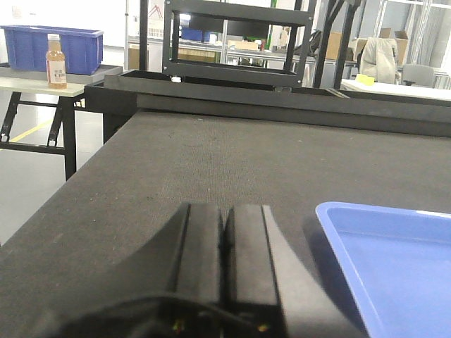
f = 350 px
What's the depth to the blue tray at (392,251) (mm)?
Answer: Around 410 mm.
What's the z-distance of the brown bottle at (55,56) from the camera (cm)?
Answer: Around 118.6 cm.
